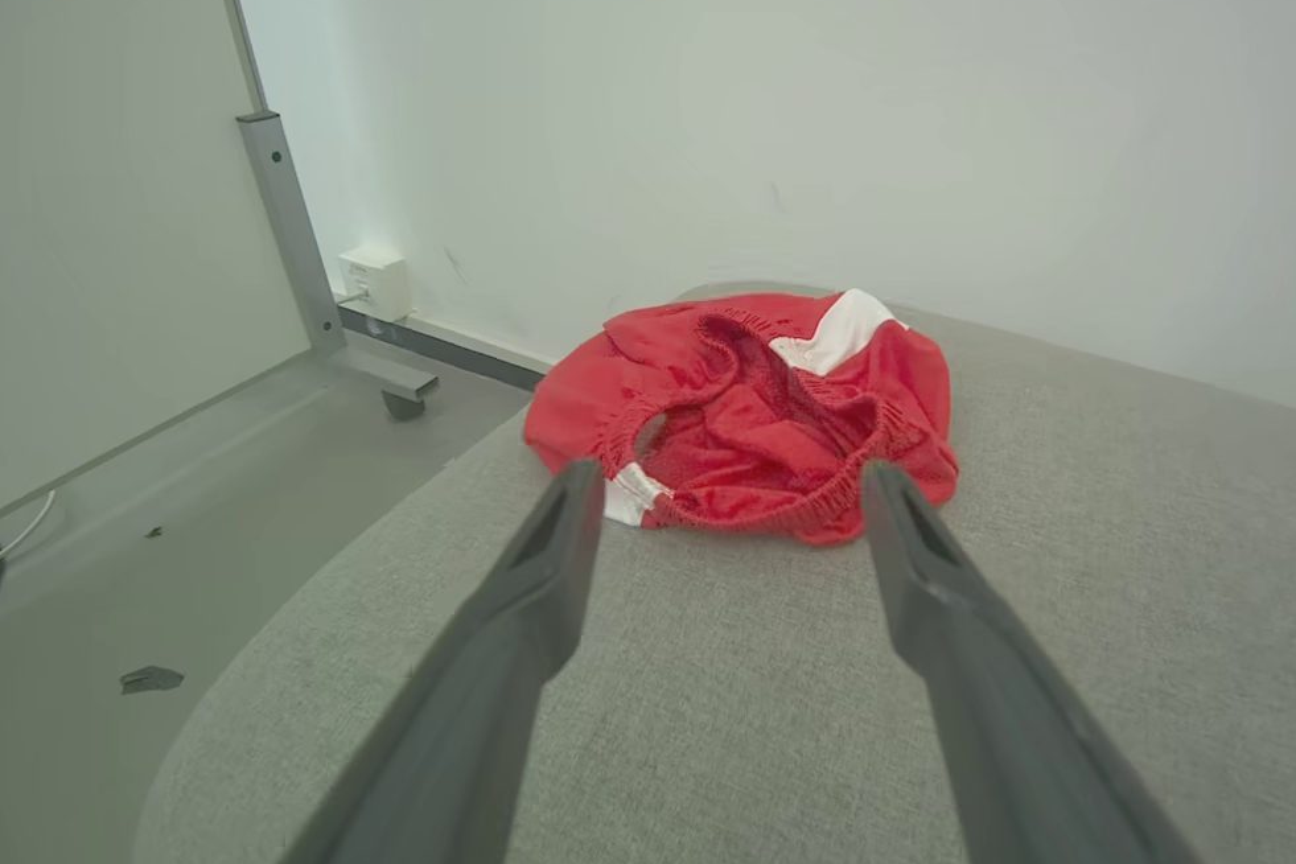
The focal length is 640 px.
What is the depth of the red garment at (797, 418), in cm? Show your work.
Real size ≈ 20.3 cm
Edges: (524, 427), (948, 414)
Size in the image = √((948 - 524)² + (427 - 414)²) = 424 px
Depth = focal length · real size / size in the image = 640 · 20.3 / 424 = 30.6 cm
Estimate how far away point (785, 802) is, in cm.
19.1
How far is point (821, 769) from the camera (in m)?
0.197
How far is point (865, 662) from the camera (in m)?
0.223
